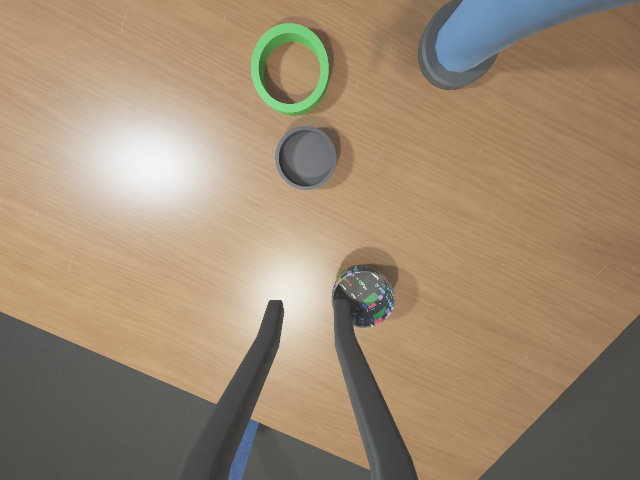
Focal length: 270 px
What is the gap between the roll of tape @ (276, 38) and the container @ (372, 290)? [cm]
22.2 cm
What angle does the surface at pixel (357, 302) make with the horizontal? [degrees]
0°
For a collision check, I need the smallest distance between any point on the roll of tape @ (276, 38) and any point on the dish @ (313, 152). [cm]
1.7 cm
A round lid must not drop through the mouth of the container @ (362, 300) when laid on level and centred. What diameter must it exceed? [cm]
8.6 cm
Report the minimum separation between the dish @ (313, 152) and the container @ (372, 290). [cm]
12.6 cm
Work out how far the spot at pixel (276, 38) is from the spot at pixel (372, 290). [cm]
36.2 cm
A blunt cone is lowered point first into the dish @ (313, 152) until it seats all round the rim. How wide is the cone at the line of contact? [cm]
7.1 cm
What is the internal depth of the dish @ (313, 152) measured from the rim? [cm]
1.8 cm
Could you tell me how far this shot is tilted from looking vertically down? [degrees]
16°
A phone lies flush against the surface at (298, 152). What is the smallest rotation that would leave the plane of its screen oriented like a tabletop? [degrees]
0°
